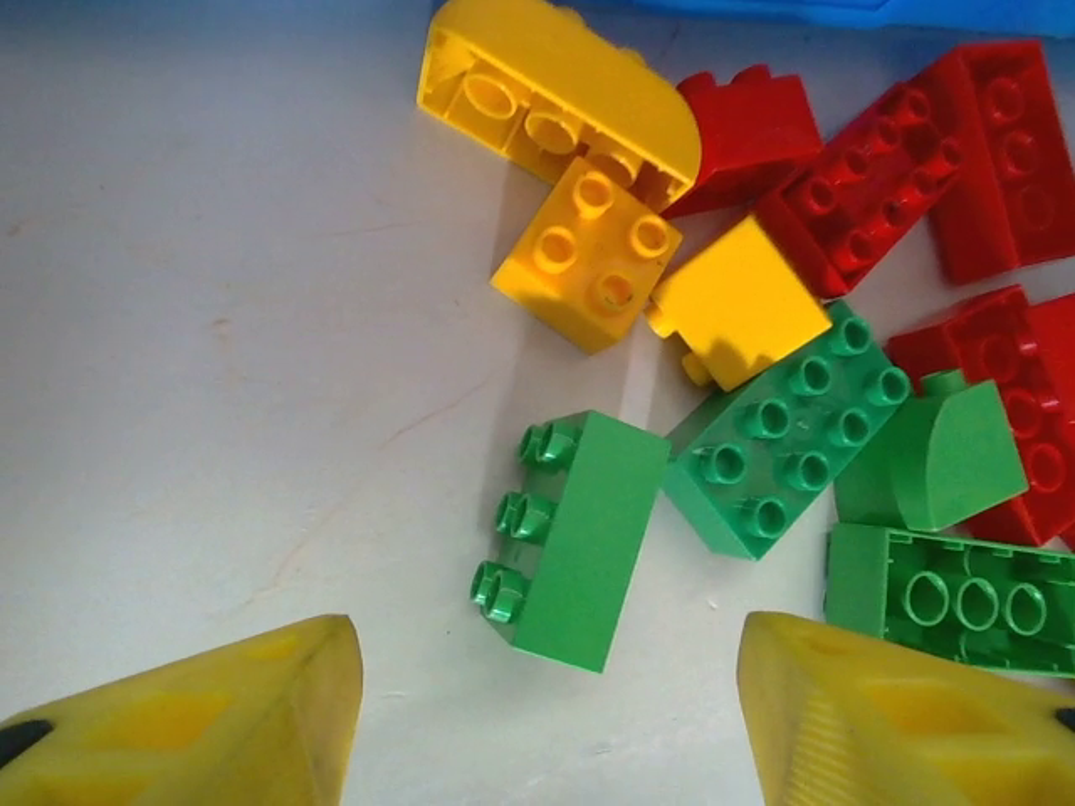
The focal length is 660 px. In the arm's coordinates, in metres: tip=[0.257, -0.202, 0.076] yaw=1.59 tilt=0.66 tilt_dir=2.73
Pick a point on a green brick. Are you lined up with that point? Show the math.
Green brick: at (550, 595)
Where the gripper would land, going straight down: (494, 610)
Offset right in the image ~ 0.010 m
Offset up in the image ~ 0.003 m
Image right, in the arm's axes = (cos(yaw), sin(yaw)) = (cos(1.59), sin(1.59)) = (-0.019, 1.000)
Image up, in the arm's axes = (-sin(yaw), cos(yaw)) = (-1.000, -0.019)
Move = offset right * image right + offset up * image up = 0.010 * (-0.019, 1.000) + 0.003 * (-1.000, -0.019) = (-0.003, 0.010) m
Target = tip + move = (0.257, -0.202) + (-0.003, 0.010) = (0.254, -0.192) m
Length of the move = sqrt((-0.003)**2 + 0.010**2) = 0.010 m
Lined up (within 0.02 m)? 0.010 < 0.02, so yes
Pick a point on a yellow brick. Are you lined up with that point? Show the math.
Yellow brick: at (588, 261)
Where the gripper would land, going straight down: (494, 610)
Offset right in the image ~ 0.022 m
Offset up in the image ~ 0.073 m
Image right, in the arm's axes = (cos(yaw), sin(yaw)) = (cos(1.59), sin(1.59)) = (-0.019, 1.000)
Image up, in the arm's axes = (-sin(yaw), cos(yaw)) = (-1.000, -0.019)
Move = offset right * image right + offset up * image up = 0.022 * (-0.019, 1.000) + 0.073 * (-1.000, -0.019) = (-0.073, 0.021) m
Target = tip + move = (0.257, -0.202) + (-0.073, 0.021) = (0.184, -0.181) m
Length of the move = sqrt((-0.073)**2 + 0.021**2) = 0.076 m
Lined up (within 0.02 m)? 0.076 >= 0.02, so no
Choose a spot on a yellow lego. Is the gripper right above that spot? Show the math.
Yellow lego: at (516, 71)
Where the gripper would land, going straight down: (494, 610)
Offset right in the image ~ 0.003 m
Offset up in the image ~ 0.107 m
Image right, in the arm's axes = (cos(yaw), sin(yaw)) = (cos(1.59), sin(1.59)) = (-0.019, 1.000)
Image up, in the arm's axes = (-sin(yaw), cos(yaw)) = (-1.000, -0.019)
Move = offset right * image right + offset up * image up = 0.003 * (-0.019, 1.000) + 0.107 * (-1.000, -0.019) = (-0.107, 0.001) m
Target = tip + move = (0.257, -0.202) + (-0.107, 0.001) = (0.150, -0.201) m
Length of the move = sqrt((-0.107)**2 + 0.001**2) = 0.107 m
Lined up (within 0.02 m)? 0.107 >= 0.02, so no
